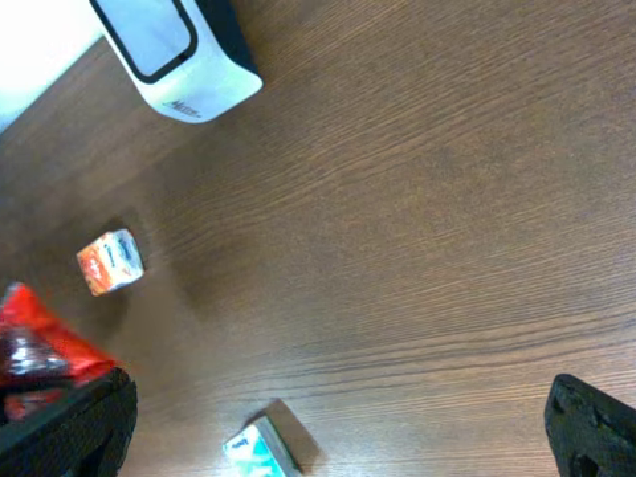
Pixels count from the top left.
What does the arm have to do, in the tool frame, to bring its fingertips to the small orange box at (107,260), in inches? left: 9.9, down: 5.6 and forward: 13.3
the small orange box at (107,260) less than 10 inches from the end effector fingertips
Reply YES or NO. NO.
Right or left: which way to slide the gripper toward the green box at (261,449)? left
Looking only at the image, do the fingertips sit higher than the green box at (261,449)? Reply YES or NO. YES.
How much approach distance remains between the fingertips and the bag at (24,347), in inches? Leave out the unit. 8.3
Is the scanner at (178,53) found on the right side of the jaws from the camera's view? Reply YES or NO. NO.
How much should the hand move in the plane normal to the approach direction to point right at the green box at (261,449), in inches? left: 3.0 and down: 11.0
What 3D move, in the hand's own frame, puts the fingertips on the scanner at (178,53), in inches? left: 4.9, up: 2.5 and forward: 11.1
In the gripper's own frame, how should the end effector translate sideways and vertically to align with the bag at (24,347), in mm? left: 264 and down: 160
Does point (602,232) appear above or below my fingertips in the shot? Above.
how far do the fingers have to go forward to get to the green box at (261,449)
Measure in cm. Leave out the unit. 21.3
